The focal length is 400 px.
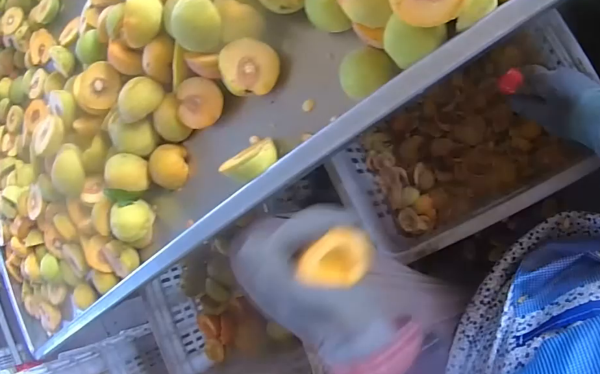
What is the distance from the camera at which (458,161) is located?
1.815 feet

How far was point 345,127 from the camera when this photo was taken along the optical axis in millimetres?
317

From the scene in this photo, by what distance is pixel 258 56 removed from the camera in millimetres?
381

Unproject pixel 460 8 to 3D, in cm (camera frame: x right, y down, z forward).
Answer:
(11.7, -13.3, 25.9)

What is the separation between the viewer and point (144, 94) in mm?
429

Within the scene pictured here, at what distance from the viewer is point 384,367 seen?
296 mm

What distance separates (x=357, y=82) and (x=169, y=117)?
228mm

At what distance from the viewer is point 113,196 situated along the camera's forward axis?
1.545 ft

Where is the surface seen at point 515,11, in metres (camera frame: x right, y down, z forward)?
(0.157, -0.130, 0.243)

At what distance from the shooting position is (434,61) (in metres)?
0.281

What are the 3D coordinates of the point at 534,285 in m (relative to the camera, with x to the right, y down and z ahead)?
(0.222, 0.097, 0.327)

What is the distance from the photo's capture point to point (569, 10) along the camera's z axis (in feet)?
1.480

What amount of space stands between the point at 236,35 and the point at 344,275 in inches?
9.77

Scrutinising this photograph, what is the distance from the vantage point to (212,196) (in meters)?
0.497

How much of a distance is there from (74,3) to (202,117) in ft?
1.632
